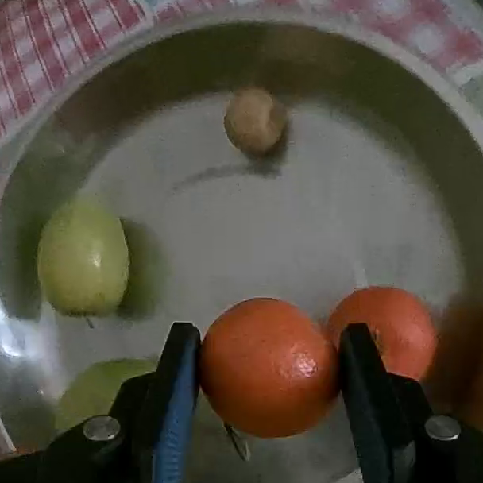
**Question:** In the camera view, which way is the small brown kiwi-like fruit at pixel 256,120 from the round silver metal tray at pixel 388,184: left or right?
**Answer:** left

**Question:** Does the small brown kiwi-like fruit at pixel 256,120 have a width below 6 centimeters?
**Answer:** yes

